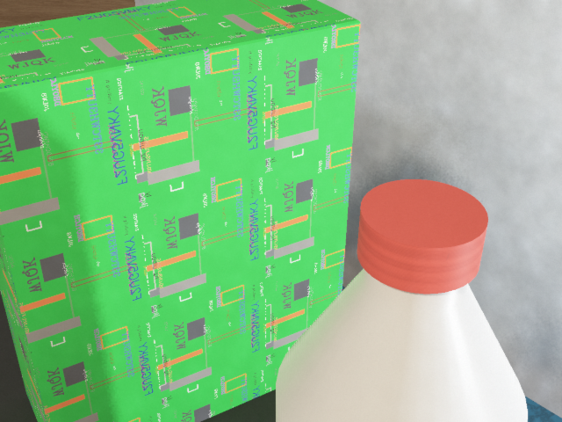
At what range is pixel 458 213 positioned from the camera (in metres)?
0.174

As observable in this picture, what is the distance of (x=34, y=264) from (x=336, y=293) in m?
0.160

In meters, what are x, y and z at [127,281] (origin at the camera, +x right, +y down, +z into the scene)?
(-0.064, 0.029, 0.305)

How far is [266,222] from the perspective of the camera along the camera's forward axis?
12.98 inches

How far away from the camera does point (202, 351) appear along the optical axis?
13.69 inches

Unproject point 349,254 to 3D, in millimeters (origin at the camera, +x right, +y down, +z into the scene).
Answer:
(106, 67, 1126)

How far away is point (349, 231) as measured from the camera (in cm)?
110.6

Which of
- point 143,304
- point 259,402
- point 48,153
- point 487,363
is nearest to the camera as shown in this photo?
point 487,363

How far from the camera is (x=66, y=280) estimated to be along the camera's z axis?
0.289 metres

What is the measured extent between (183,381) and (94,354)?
5.3 cm

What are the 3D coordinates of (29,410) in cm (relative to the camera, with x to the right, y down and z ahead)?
(-13.0, 10.3, 37.8)

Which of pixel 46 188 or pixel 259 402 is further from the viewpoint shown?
pixel 259 402

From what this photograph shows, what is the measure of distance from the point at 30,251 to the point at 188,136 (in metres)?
0.073

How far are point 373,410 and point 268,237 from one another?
16.3cm

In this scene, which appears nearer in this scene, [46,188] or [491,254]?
[46,188]

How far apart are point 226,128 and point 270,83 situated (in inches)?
0.98

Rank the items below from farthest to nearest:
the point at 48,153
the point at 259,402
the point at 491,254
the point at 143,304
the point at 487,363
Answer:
the point at 491,254, the point at 259,402, the point at 143,304, the point at 48,153, the point at 487,363

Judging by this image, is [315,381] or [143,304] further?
[143,304]

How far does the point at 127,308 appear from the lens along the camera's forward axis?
0.312m

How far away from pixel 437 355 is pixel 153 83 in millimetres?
149

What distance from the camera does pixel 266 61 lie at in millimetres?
288

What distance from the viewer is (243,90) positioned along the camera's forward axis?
0.289 meters

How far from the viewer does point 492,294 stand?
3.118 ft
